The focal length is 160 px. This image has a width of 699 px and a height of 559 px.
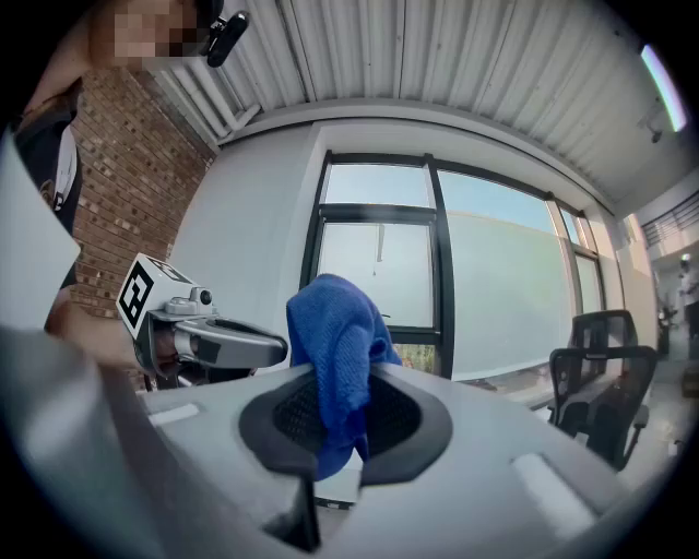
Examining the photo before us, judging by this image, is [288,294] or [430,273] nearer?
[288,294]

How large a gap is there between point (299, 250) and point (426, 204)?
106.2cm

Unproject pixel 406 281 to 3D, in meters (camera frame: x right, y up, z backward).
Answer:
(0.369, -0.006, -1.056)

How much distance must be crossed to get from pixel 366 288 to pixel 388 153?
1.29 m

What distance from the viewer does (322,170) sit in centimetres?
122.8

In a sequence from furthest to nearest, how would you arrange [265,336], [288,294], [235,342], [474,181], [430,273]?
[474,181] > [430,273] > [288,294] > [265,336] > [235,342]

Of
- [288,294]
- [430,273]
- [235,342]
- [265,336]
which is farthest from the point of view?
[430,273]

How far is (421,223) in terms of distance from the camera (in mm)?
1110

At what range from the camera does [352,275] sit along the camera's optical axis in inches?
43.24

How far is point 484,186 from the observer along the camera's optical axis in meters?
1.23

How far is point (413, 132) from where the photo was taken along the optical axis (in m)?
1.05

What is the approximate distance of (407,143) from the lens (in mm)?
1159

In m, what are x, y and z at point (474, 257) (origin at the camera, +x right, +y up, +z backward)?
(0.938, 0.176, -1.073)

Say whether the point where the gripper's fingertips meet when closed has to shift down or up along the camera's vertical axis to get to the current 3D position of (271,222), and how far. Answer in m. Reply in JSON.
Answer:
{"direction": "up", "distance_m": 0.386}

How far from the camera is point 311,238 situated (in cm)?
108.4

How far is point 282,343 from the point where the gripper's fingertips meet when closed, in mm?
67

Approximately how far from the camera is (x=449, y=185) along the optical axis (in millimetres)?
1244

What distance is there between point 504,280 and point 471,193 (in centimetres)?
82.4

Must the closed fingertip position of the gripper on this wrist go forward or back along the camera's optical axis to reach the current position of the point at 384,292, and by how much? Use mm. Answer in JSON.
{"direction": "forward", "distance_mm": 946}

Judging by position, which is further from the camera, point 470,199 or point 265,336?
point 470,199

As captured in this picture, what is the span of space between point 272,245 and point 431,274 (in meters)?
0.99

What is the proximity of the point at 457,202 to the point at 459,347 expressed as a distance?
3.826 ft

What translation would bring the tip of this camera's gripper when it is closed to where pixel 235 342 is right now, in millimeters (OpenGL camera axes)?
(-89, 2, -9)

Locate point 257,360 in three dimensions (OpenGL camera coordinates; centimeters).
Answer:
(-7.9, -6.8, -12.0)

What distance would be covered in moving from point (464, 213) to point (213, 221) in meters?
1.96

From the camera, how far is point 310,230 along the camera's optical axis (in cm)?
109.3
